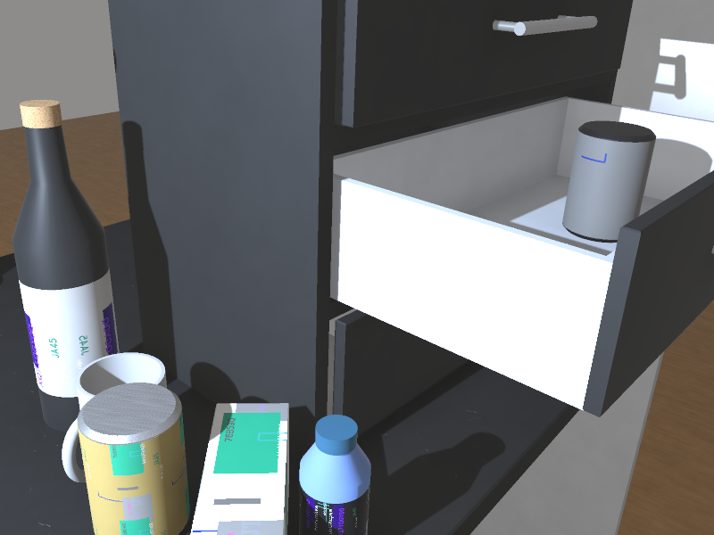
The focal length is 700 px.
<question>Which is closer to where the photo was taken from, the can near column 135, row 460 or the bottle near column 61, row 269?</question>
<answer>The can is in front.</answer>
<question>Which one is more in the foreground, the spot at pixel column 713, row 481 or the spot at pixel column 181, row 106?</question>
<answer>The spot at pixel column 181, row 106 is in front.</answer>
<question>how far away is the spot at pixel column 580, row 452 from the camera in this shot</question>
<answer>114.0 cm, roughly.</answer>
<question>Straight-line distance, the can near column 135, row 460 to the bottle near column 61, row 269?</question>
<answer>Around 19.1 cm, point to point.</answer>
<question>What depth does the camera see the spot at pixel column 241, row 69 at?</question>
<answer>Maybe 53.6 cm.</answer>
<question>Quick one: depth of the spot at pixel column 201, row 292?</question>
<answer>Roughly 66.6 cm.</answer>
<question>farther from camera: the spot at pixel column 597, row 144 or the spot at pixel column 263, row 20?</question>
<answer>The spot at pixel column 597, row 144 lies farther out.</answer>
